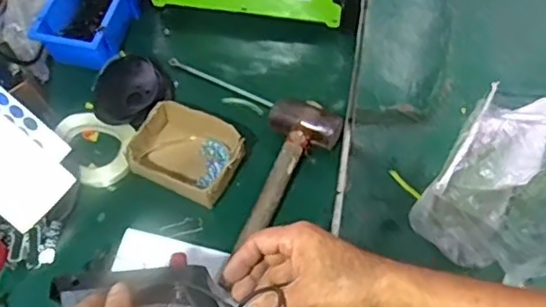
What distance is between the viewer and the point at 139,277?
529 millimetres

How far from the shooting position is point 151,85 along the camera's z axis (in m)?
0.887

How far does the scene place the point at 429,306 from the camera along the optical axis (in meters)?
0.471

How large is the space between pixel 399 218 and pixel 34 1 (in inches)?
40.42

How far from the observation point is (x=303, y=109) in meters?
0.836

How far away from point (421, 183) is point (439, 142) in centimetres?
13.5

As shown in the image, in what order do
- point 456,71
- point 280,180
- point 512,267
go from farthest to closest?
point 456,71 → point 512,267 → point 280,180

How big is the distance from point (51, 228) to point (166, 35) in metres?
0.358

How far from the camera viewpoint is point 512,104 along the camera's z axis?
182.8 centimetres

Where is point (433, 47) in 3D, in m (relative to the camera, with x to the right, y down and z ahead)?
(0.493, -0.324, 1.855)

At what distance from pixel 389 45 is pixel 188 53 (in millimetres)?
1001

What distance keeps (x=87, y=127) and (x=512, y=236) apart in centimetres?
93.0

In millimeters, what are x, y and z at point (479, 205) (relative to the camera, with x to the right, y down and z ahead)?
(445, 112, 1314)

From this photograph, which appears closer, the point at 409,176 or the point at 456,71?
the point at 409,176

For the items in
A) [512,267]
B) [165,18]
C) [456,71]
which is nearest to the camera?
[165,18]

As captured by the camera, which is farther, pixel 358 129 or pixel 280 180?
pixel 358 129

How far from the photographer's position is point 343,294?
0.500 m

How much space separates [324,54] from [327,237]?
47.2cm

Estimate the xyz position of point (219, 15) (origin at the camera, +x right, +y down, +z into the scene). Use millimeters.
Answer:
(-88, -229, 997)

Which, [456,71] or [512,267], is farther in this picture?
[456,71]

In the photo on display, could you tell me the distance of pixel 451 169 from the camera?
137.4cm

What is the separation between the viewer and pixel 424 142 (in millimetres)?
1694

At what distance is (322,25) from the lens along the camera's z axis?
94.8 cm
